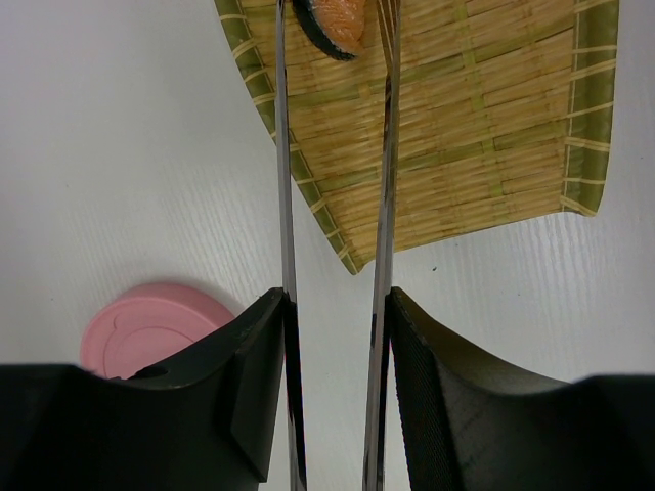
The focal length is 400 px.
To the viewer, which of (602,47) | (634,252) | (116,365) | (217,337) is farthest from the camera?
(116,365)

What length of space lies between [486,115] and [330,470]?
260 millimetres

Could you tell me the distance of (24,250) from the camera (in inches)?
10.88

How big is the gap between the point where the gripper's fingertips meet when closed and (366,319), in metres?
0.111

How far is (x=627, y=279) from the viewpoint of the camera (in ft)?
0.739

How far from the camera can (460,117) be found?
20.0cm

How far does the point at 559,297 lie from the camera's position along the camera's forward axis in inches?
9.19

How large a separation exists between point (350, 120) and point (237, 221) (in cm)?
9.4

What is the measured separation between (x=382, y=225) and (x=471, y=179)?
0.050m

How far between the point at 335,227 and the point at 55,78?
195 mm

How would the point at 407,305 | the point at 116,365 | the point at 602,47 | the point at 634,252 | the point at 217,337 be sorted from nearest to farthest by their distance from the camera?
the point at 217,337
the point at 407,305
the point at 602,47
the point at 634,252
the point at 116,365

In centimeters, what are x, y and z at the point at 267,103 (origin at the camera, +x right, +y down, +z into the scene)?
(-3.2, -6.9, 19.3)

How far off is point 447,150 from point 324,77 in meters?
0.073

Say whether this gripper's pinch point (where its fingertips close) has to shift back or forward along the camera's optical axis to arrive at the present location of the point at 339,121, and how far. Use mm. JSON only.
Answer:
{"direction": "forward", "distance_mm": 56}

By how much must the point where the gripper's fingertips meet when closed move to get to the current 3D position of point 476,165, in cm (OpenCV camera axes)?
(7.1, -6.0, 5.0)

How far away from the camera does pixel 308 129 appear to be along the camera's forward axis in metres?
0.202

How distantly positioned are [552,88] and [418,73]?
6.3cm

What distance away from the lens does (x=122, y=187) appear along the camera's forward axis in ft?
0.829

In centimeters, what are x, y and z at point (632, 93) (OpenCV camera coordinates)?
(15.2, -7.7, 20.0)

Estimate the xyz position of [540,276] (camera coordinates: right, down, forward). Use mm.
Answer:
(121, 18, 232)

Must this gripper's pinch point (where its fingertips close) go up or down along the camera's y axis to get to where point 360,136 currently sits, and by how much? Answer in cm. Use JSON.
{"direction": "up", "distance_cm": 7.6}

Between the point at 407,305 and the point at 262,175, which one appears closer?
the point at 407,305

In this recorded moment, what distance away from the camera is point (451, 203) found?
8.04 inches

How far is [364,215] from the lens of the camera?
21.0cm

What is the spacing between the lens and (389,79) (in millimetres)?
204

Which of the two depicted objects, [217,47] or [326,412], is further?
[326,412]
